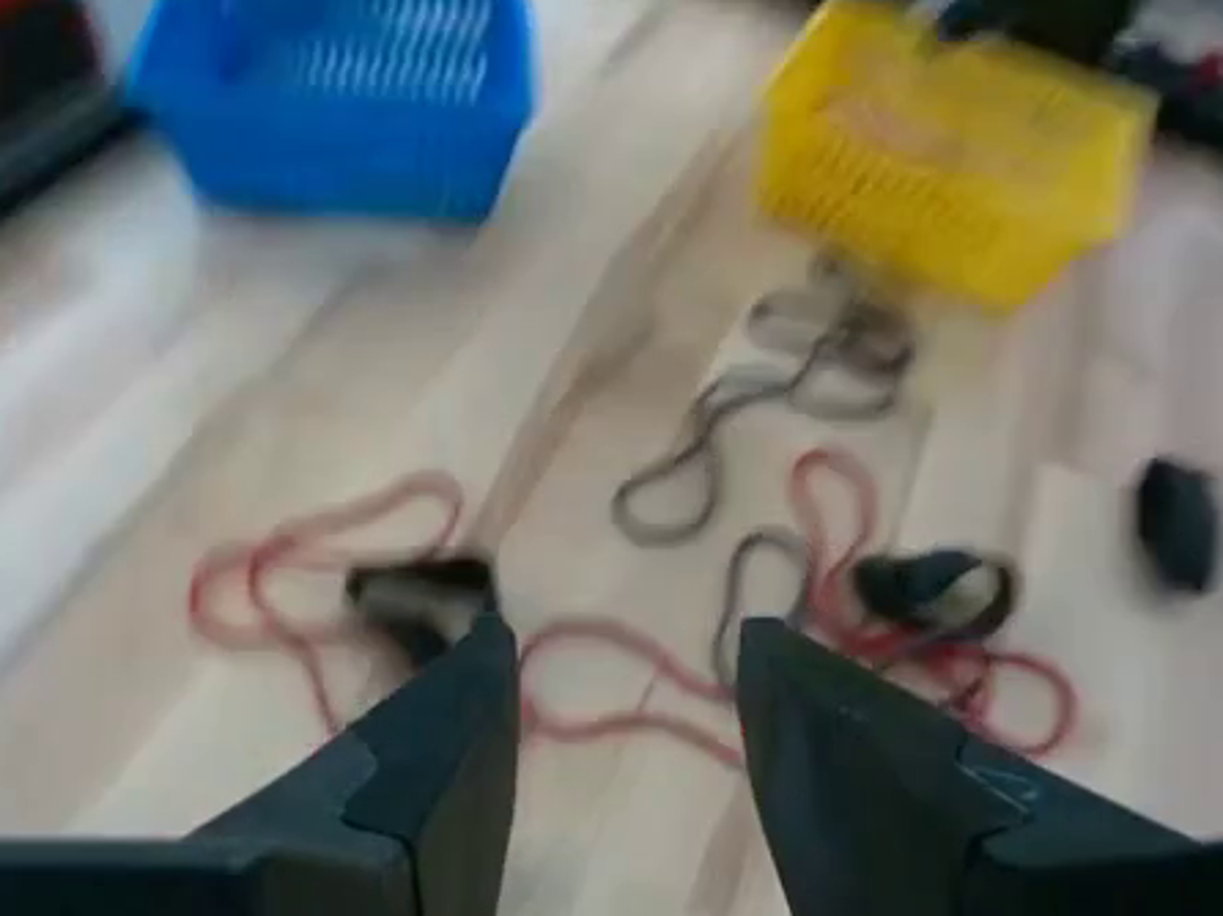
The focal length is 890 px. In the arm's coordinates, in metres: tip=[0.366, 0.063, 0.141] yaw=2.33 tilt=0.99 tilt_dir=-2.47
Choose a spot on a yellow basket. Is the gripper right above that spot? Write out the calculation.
Yellow basket: pixel (900, 171)
Where the gripper would land: (515, 914)
Gap right in the picture ≈ 0.146 m
Gap up in the picture ≈ 0.275 m
Picture right, in the arm's axes = (cos(yaw), sin(yaw)) = (cos(2.33), sin(2.33)) = (-0.688, 0.725)
Picture up, in the arm's axes = (-sin(yaw), cos(yaw)) = (-0.725, -0.688)
Move = gap right * picture right + gap up * picture up = 0.146 * (-0.688, 0.725) + 0.275 * (-0.725, -0.688) = (-0.300, -0.083) m
Target = tip + move = (0.366, 0.063) + (-0.300, -0.083) = (0.066, -0.020) m
Distance to move = sqrt((-0.300)^2 + (-0.083)^2) = 0.311 m
Lined up (within 0.02 m)? 0.311 >= 0.02, so no
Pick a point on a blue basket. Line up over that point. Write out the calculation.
Blue basket: pixel (338, 105)
Where the gripper would land: (515, 914)
Gap right in the picture ≈ -0.078 m
Gap up in the picture ≈ 0.258 m
Picture right, in the arm's axes = (cos(yaw), sin(yaw)) = (cos(2.33), sin(2.33)) = (-0.688, 0.725)
Picture up, in the arm's axes = (-sin(yaw), cos(yaw)) = (-0.725, -0.688)
Move = gap right * picture right + gap up * picture up = -0.078 * (-0.688, 0.725) + 0.258 * (-0.725, -0.688) = (-0.133, -0.234) m
Target = tip + move = (0.366, 0.063) + (-0.133, -0.234) = (0.233, -0.171) m
Distance to move = sqrt((-0.133)^2 + (-0.234)^2) = 0.269 m
Lined up to begin with (within 0.02 m)? 0.269 >= 0.02, so no
